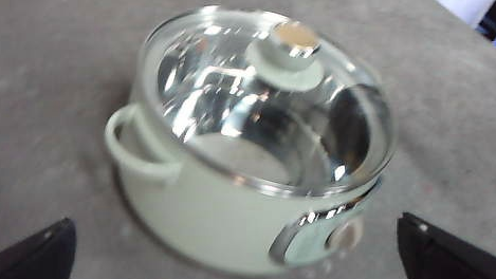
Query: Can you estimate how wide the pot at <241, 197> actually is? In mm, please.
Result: 213 mm
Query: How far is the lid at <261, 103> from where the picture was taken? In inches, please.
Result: 20.5 in
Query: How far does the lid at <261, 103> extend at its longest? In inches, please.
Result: 9.0 in
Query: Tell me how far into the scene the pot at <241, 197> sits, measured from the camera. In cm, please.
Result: 35.5 cm
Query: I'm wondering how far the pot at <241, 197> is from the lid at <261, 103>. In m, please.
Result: 0.186 m
